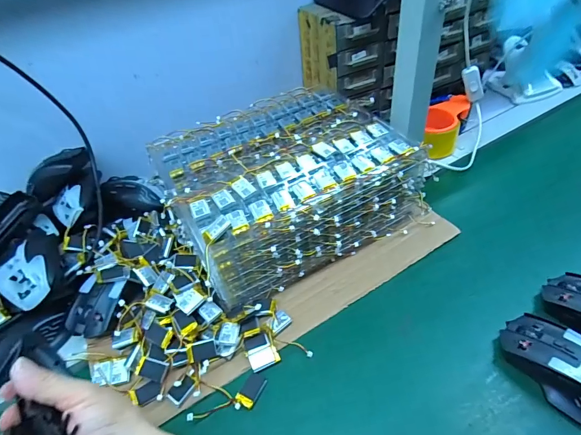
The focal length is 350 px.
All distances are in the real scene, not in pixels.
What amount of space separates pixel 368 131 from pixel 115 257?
373mm

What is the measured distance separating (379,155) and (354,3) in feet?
1.071

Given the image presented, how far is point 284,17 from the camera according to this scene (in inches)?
24.10

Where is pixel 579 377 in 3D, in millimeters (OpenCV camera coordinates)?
(257, 142, 312)

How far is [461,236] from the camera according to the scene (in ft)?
1.577

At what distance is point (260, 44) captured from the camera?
2.004 feet

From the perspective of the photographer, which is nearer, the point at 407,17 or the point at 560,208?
the point at 407,17

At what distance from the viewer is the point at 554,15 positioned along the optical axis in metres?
0.659

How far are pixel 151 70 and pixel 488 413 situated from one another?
626 mm

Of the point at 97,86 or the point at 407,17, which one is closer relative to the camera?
the point at 407,17

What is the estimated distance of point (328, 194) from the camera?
15.46 inches

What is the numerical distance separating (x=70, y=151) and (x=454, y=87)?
0.714 meters

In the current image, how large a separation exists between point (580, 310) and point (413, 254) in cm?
17.9

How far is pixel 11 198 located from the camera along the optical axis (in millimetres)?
502

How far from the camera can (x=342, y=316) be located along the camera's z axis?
41.7 cm

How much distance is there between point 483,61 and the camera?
2.310 feet

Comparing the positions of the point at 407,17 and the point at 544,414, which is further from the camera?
the point at 407,17

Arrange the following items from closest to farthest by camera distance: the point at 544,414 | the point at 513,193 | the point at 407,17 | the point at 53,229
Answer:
the point at 544,414 < the point at 407,17 < the point at 53,229 < the point at 513,193

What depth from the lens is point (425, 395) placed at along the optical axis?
0.345 m

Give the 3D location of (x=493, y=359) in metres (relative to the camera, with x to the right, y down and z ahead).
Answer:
(0.215, 0.150, 0.370)

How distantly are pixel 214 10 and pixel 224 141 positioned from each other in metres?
0.239

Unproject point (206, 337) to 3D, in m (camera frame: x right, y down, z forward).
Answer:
(-0.097, 0.140, 0.406)

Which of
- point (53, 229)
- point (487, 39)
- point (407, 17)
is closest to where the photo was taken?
point (407, 17)
